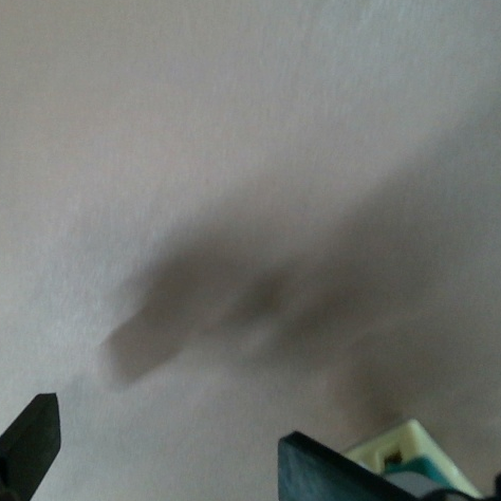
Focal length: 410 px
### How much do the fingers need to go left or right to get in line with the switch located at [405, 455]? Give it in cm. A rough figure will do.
right: 7

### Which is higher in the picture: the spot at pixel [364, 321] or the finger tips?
the spot at pixel [364, 321]

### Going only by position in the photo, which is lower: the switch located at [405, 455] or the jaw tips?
the switch located at [405, 455]

